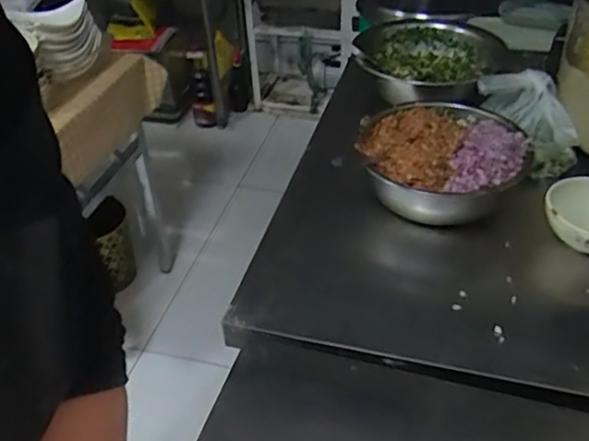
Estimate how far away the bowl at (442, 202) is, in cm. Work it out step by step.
Edges: (365, 166), (528, 166)
Physical size ≈ 23.6 cm
Apparent size = 528 - 365 = 163 px
Focal length ≈ 600 px
Depth = focal length · physical size / apparent size = 600 · 23.6 / 163 = 86.9 cm
